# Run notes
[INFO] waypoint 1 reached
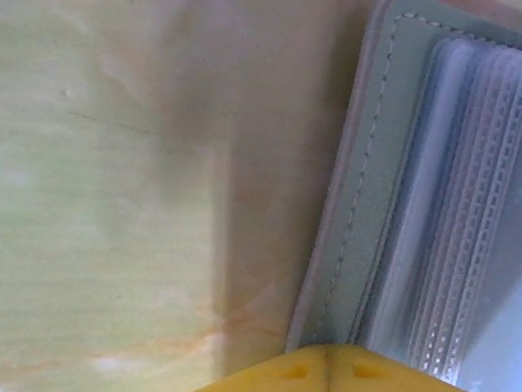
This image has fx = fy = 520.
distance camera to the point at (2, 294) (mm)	71
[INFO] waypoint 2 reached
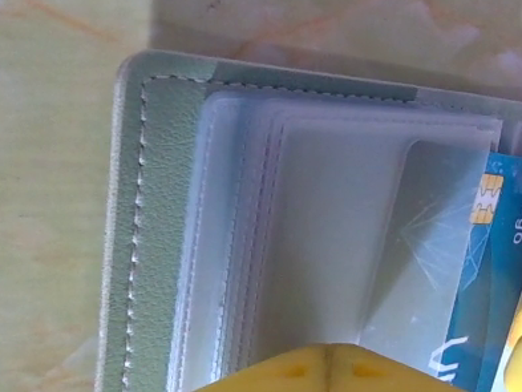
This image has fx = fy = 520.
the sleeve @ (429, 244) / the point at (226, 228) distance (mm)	46
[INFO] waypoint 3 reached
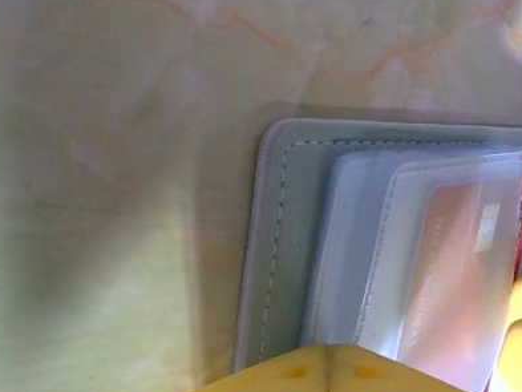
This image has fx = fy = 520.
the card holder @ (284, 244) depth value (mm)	85
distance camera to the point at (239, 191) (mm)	80
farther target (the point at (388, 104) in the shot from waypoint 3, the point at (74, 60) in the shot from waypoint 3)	point at (388, 104) in the shot from waypoint 3
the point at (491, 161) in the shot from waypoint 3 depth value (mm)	106
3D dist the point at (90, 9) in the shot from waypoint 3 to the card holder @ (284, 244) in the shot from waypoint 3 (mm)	44
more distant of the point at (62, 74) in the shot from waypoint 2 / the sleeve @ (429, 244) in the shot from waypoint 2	sleeve @ (429, 244) in the shot from waypoint 2
